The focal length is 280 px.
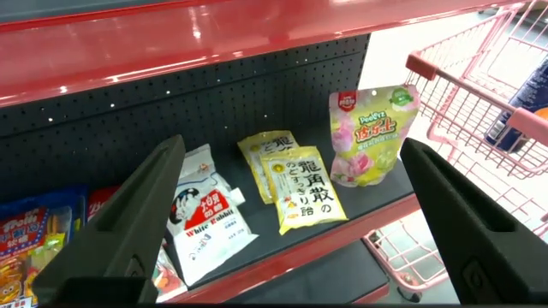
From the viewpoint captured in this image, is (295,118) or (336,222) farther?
(295,118)

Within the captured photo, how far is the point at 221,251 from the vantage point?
48.0 cm

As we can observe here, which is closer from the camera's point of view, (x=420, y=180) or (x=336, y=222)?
(x=420, y=180)

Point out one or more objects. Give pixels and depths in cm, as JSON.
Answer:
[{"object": "yellow candy bag", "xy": [305, 190], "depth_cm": 55.6}]

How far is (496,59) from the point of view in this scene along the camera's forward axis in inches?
30.23

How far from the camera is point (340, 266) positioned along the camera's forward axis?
2.866ft

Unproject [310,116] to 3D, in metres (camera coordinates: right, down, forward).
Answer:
(0.091, -0.107, 0.725)

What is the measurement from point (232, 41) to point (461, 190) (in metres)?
0.155

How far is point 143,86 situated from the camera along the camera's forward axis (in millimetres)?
510

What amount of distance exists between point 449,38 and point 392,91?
0.291 m

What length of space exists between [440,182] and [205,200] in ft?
1.500

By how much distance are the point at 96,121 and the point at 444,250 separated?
0.575 meters

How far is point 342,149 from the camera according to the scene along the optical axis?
0.536m

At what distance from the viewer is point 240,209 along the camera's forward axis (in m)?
0.551

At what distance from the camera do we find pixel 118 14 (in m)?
0.160

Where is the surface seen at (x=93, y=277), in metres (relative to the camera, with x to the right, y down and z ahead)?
(-0.042, 0.028, 0.065)

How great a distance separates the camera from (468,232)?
86mm

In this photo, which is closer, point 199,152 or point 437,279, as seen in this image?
point 199,152
